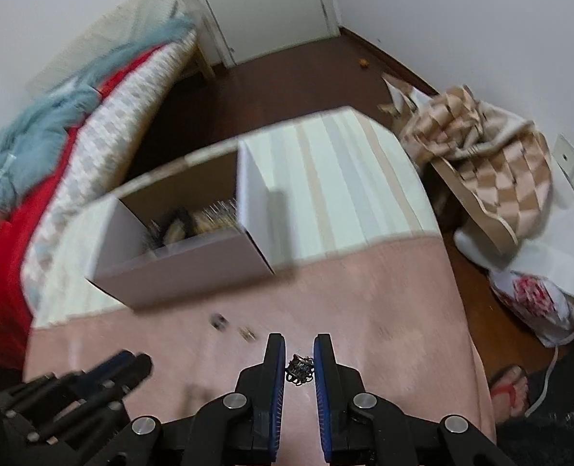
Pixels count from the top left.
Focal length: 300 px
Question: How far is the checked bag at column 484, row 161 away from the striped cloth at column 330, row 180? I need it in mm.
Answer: That's roughly 506mm.

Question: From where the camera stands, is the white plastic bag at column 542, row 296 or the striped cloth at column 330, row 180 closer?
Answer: It's the striped cloth.

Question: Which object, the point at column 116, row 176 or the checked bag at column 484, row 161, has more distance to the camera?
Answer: Farther: the point at column 116, row 176

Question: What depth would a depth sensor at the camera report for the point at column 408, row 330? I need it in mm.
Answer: Roughly 205mm.

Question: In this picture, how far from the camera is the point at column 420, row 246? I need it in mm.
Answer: About 245mm from the camera.

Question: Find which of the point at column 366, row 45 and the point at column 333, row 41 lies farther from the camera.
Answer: The point at column 333, row 41 sits farther back.

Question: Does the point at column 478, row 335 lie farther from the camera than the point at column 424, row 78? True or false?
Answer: False.

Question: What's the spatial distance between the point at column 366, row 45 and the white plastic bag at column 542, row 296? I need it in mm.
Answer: Roughly 1800mm in a straight line.

